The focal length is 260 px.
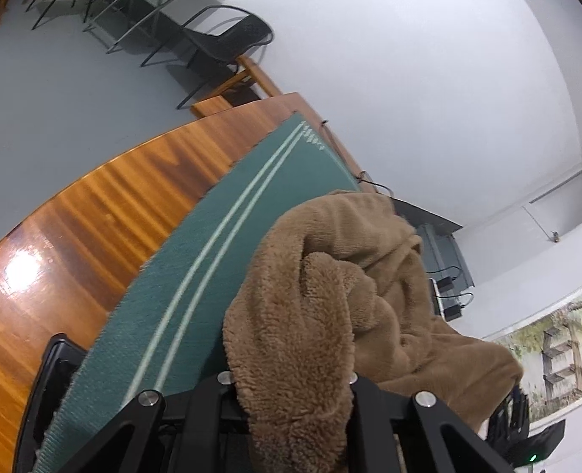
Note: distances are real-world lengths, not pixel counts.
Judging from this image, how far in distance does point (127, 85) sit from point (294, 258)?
181.3 centimetres

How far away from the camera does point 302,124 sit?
555 mm

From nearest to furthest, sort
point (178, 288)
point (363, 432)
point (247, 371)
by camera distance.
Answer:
point (363, 432), point (247, 371), point (178, 288)

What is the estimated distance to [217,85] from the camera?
1.842 meters

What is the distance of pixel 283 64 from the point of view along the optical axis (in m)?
1.697

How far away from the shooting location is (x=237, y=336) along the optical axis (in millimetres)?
90

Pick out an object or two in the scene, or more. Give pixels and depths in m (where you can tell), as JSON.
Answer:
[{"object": "wooden table", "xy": [79, 234], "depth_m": 0.119}, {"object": "brown fleece garment", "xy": [325, 310], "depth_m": 0.096}, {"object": "painting", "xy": [566, 345]}, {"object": "green mat", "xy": [215, 268], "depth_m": 0.188}]

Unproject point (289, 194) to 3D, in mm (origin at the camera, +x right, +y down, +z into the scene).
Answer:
(-2, -56, 340)

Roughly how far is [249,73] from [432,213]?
1.970 m

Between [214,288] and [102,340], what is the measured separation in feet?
0.295

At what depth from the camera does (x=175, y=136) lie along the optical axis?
0.227m

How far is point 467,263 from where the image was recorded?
1899 mm

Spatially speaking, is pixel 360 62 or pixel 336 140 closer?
pixel 336 140

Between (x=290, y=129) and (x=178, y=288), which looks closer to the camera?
(x=178, y=288)

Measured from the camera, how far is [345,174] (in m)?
0.613

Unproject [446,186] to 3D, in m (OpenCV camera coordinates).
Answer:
(1.394, -0.476, 2.014)

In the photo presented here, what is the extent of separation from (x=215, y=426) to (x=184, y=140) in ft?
0.812

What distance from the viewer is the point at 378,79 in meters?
1.635
